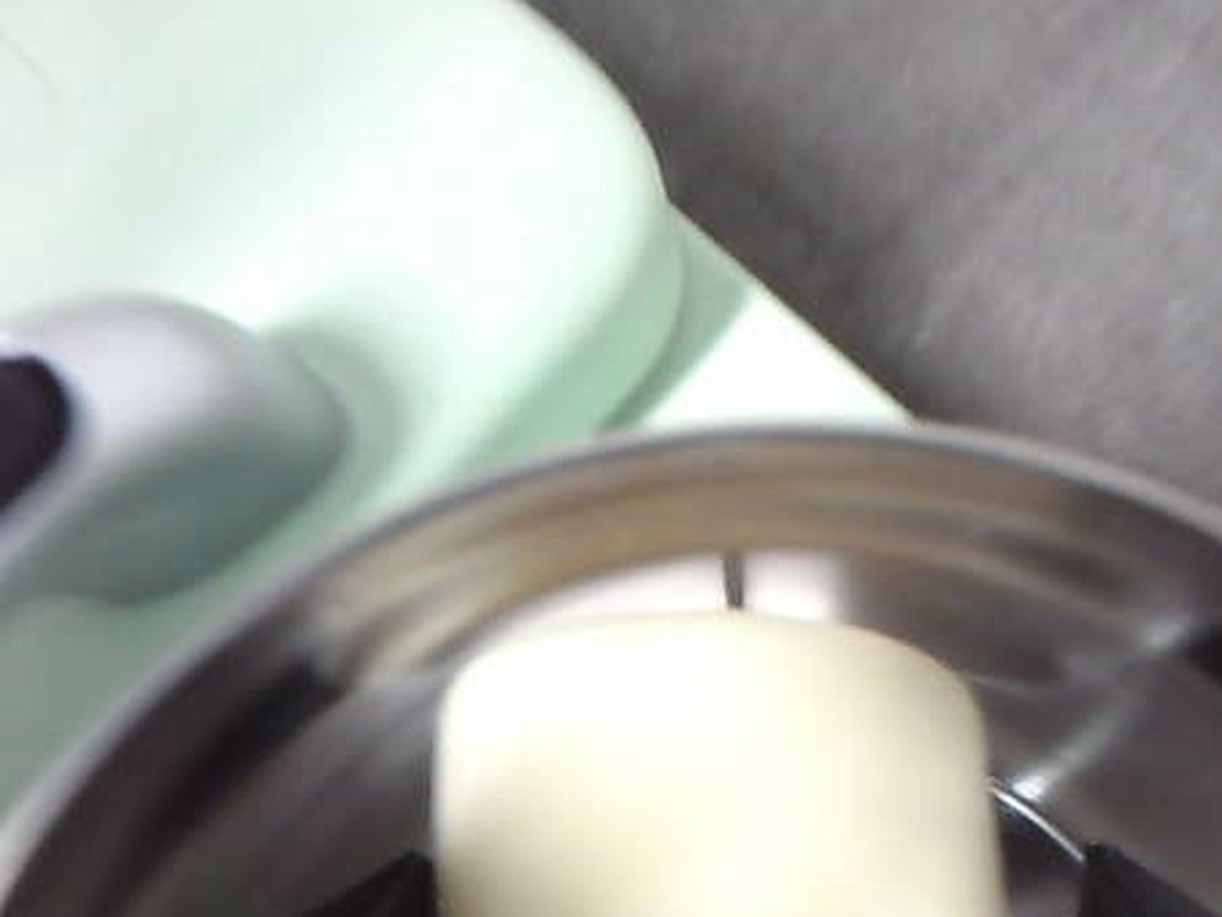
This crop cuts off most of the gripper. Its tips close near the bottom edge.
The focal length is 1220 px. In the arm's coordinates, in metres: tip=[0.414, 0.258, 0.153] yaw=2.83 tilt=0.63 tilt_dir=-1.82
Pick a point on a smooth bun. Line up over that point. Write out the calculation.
Smooth bun: pixel (712, 807)
Spot straight below the gripper: (766, 891)
Gap right in the image ≈ -0.004 m
Gap up in the image ≈ 0.007 m
Image right, in the arm's axes = (cos(yaw), sin(yaw)) = (cos(2.83), sin(2.83)) = (-0.952, 0.307)
Image up, in the arm's axes = (-sin(yaw), cos(yaw)) = (-0.307, -0.952)
Move = gap right · image right + gap up · image up = -0.004 · (-0.952, 0.307) + 0.007 · (-0.307, -0.952) = (0.002, -0.008) m
New position = tip + move = (0.414, 0.258) + (0.002, -0.008) = (0.416, 0.250) m
Distance to move = √(0.002² + (-0.008)²) = 0.008 m
Lined up before moving (within 0.02 m)? 0.008 < 0.02, so yes
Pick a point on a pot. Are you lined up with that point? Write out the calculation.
Pot: pixel (952, 482)
Spot straight below the gripper: (766, 891)
Gap right in the image ≈ 0.017 m
Gap up in the image ≈ 0.035 m
Image right, in the arm's axes = (cos(yaw), sin(yaw)) = (cos(2.83), sin(2.83)) = (-0.952, 0.307)
Image up, in the arm's axes = (-sin(yaw), cos(yaw)) = (-0.307, -0.952)
Move = gap right · image right + gap up · image up = 0.017 · (-0.952, 0.307) + 0.035 · (-0.307, -0.952) = (-0.027, -0.028) m
New position = tip + move = (0.414, 0.258) + (-0.027, -0.028) = (0.387, 0.230) m
Distance to move = √((-0.027)² + (-0.028)²) = 0.039 m
Lined up (within 0.02 m)? 0.039 ≥ 0.02, so no
